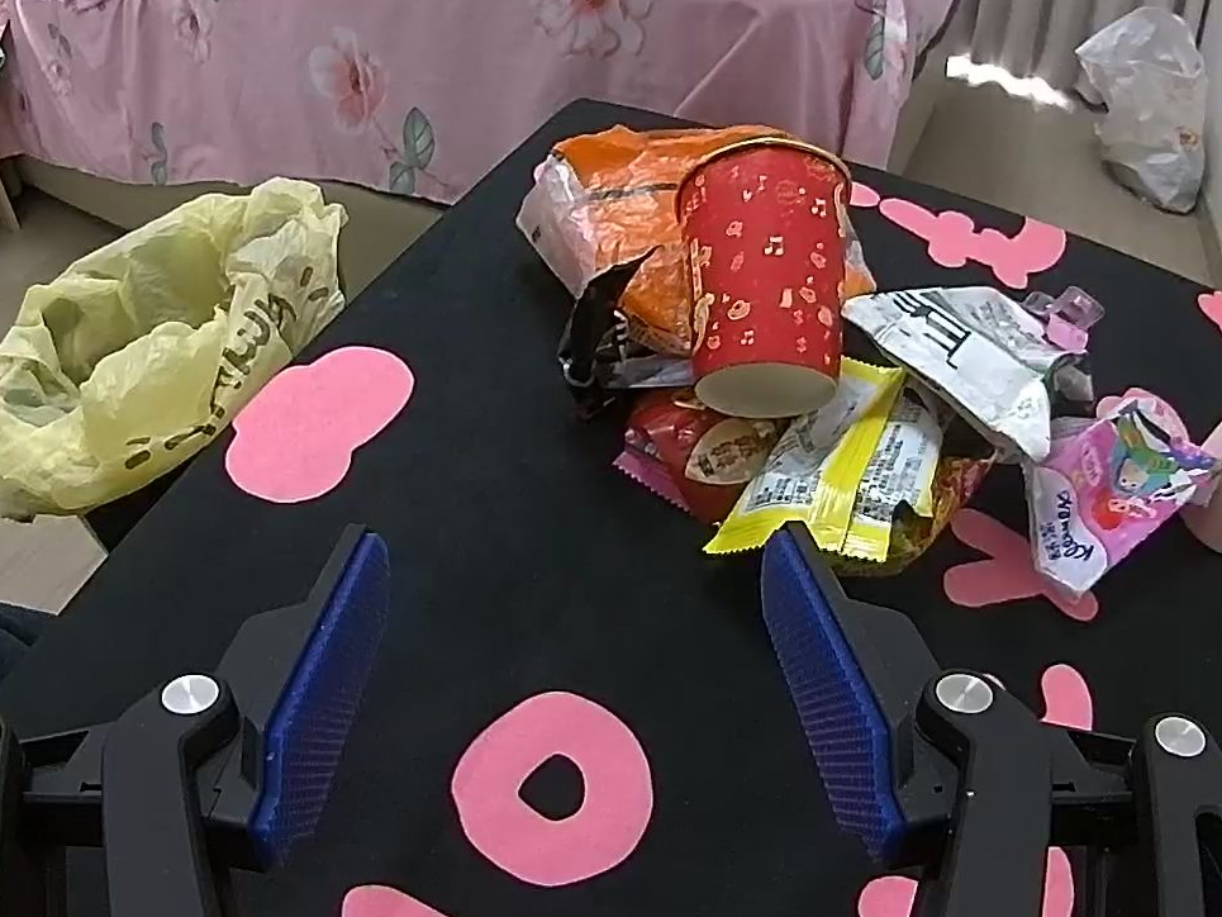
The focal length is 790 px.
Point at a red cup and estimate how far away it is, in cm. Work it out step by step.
Location: (765, 205)
Edge pixels: (753, 417), (766, 138)
Size in pixels = √((766 - 753)² + (417 - 138)²) = 279 px
Real size ≈ 10.1 cm
Depth = focal length × real size / size in pixels = 790 × 10.1 / 279 = 28.6 cm
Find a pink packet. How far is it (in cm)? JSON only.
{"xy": [1117, 475], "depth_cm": 26.9}
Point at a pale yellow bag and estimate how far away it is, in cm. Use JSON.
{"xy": [125, 360], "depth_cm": 29.9}
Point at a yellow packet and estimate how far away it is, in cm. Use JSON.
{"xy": [814, 469], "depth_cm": 24.4}
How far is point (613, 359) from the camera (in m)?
0.297
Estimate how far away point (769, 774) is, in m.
0.203
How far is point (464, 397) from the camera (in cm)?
32.0
